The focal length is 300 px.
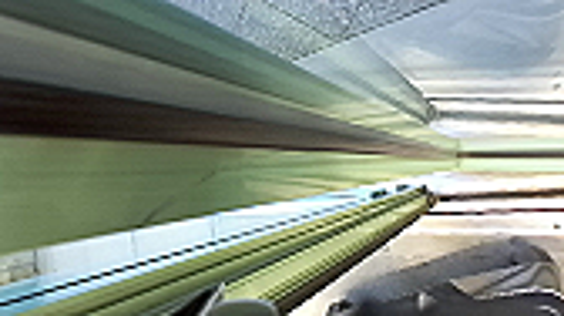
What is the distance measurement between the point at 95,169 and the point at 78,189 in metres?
0.015

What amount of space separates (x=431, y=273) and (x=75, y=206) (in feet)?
3.660

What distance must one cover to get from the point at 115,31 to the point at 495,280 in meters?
0.857

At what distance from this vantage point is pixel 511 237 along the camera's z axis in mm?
857

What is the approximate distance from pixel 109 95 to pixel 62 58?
2.9 cm

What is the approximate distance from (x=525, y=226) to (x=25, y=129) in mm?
1061

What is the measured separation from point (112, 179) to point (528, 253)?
1.025 m

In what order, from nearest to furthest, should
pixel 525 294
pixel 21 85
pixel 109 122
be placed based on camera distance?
pixel 21 85, pixel 109 122, pixel 525 294

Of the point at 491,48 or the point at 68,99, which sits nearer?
the point at 68,99

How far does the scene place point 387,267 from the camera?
1119mm

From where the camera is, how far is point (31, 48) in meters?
0.154

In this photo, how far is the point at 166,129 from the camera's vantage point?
195 millimetres

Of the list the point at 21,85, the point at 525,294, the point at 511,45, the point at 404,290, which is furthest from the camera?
the point at 404,290

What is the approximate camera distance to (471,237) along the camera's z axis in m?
0.940

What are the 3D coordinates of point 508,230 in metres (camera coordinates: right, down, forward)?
(0.640, 0.204, 0.856)

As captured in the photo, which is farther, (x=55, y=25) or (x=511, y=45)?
(x=511, y=45)

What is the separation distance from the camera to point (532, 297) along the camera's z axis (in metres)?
0.597

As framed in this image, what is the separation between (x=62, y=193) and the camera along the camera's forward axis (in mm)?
174

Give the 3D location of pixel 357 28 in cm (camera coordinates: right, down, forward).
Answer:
(27.4, -46.6, 109.4)

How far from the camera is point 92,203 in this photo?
0.608ft

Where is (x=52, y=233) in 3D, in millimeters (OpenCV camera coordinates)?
(-126, 42, 167)

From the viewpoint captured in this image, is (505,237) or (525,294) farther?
(505,237)

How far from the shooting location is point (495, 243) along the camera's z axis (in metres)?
0.895
